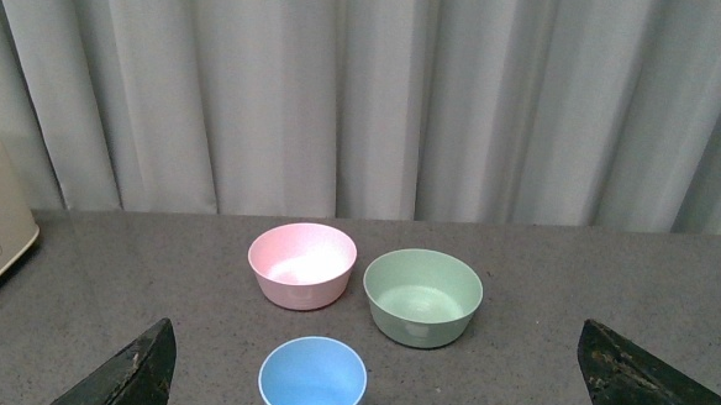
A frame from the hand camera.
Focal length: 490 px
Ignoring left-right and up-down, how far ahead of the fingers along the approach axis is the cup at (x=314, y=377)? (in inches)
About 8.2 inches

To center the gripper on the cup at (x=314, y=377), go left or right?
Left

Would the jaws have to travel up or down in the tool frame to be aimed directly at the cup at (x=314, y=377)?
Down

